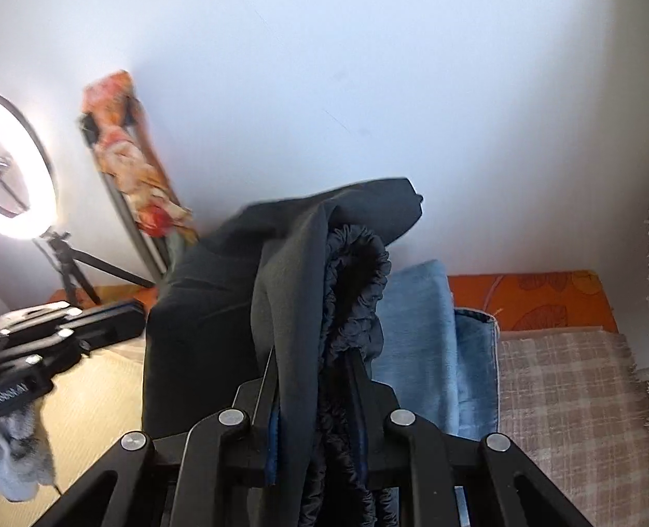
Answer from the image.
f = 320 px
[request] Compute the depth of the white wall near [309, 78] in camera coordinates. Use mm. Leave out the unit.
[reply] 237
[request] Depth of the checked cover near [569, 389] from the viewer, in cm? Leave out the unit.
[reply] 20.8
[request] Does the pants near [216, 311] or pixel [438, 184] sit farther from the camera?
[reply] pixel [438, 184]
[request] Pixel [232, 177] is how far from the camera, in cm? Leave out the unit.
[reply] 32.3
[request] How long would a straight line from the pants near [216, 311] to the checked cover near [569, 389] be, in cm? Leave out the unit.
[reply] 30.1
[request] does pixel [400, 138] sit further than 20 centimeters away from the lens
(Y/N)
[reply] Y
